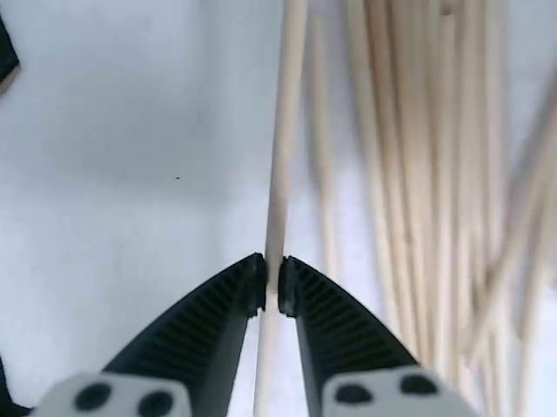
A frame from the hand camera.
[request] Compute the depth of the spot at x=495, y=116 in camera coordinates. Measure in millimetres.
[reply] 156
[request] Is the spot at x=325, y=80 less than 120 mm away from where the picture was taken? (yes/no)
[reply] No
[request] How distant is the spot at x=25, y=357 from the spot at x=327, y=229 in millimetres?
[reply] 149
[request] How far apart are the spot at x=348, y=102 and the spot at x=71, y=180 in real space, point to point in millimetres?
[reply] 113
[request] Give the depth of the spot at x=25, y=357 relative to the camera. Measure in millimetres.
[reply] 181
